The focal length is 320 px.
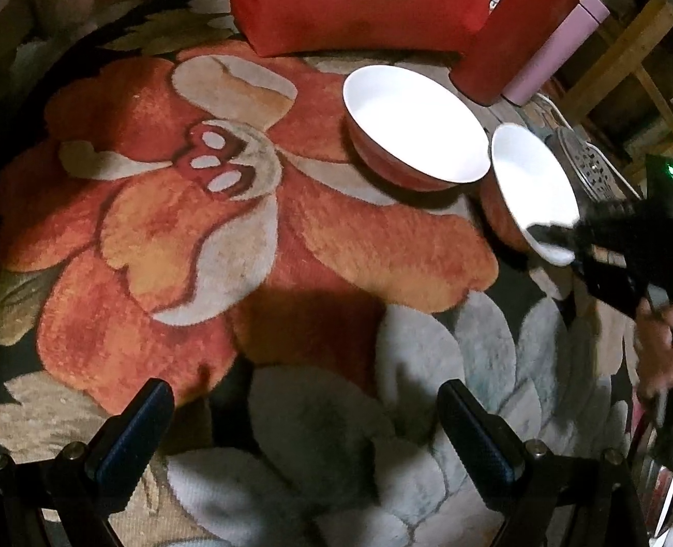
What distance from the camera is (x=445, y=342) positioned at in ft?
0.629

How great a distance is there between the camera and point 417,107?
21.8cm

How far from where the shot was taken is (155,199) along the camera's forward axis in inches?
6.56

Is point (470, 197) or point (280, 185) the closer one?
point (280, 185)

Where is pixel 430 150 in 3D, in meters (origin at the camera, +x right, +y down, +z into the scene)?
(0.072, -0.092, 0.221)

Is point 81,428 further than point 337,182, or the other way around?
point 337,182

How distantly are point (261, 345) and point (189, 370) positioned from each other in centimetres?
4.0

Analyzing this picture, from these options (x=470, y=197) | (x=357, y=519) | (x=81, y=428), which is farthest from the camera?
(x=470, y=197)

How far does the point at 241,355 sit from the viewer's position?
0.507ft

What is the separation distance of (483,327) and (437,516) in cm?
13.2

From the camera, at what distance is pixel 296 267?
17.9cm

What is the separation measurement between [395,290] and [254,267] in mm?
85

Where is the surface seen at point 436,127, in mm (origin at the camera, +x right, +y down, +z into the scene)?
(79, -113, 220)

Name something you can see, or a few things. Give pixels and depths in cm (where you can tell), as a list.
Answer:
- flowered rug [206, 256]: 16.5 cm
- pink bottle [553, 45]
- red bottle [507, 34]
- larger bowl [413, 122]: 22.2 cm

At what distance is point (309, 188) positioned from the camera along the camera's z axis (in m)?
0.198

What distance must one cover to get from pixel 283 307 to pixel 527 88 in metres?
0.415

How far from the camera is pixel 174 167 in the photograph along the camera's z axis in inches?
6.96

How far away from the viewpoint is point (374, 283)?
0.190m
